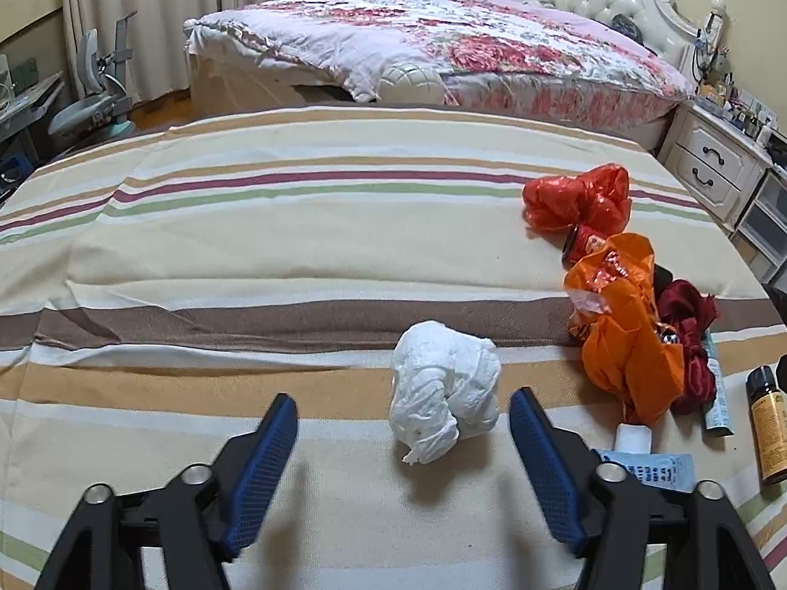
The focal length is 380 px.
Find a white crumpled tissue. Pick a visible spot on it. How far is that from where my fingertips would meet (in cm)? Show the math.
Where the fingertips would meet: pixel (402, 402), depth: about 13.1 cm
White crumpled tissue: pixel (443, 388), depth: about 11.6 cm
Ahead = object depth - fingertip depth = 11.6 - 13.1 = -1.5 cm
Right of the fingertips: about 1.3 cm
Down from the fingertips: about -0.8 cm
Distance = sqrt(ahead^2 + right^2 + down^2) = sqrt((-1.5)^2 + 1.3^2 + (-0.8)^2) = 2.1 cm
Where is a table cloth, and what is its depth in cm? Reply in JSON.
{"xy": [214, 285], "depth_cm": 17.8}
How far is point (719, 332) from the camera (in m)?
0.183
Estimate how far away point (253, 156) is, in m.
0.264
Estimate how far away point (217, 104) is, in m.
1.385
